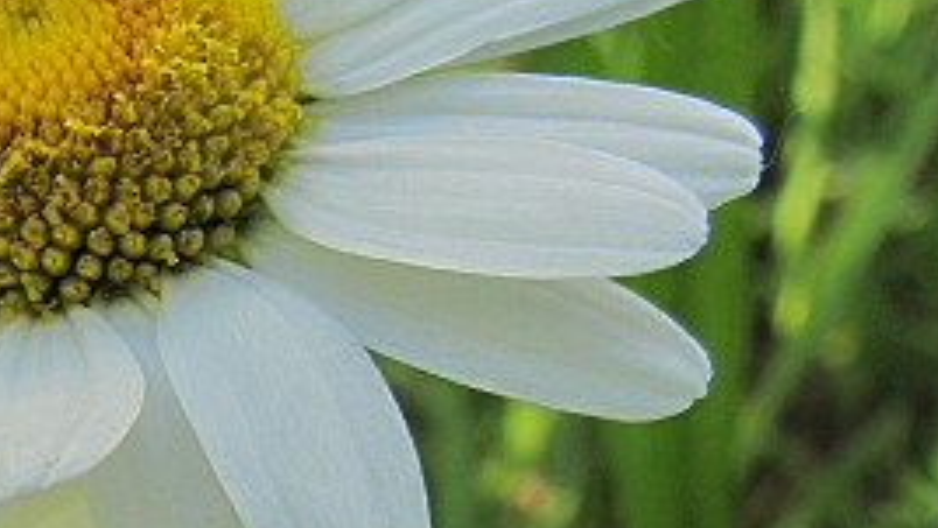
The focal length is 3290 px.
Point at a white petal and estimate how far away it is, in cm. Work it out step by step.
Position in the image: (512, 333)
Endpoints: (260, 267), (708, 382)
Size in pixels = sqrt((708 - 260)^2 + (382 - 267)^2) = 463 px
Real size ≈ 1.4 cm
Depth = focal length * real size / size in pixels = 3290 * 1.4 / 463 = 9.9 cm
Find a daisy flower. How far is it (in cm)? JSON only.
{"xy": [57, 176], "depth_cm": 10.8}
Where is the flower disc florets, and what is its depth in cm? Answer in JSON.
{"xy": [47, 106], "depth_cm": 10.8}
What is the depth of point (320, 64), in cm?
11.2
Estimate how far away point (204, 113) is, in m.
0.11
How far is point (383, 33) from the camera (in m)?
0.11
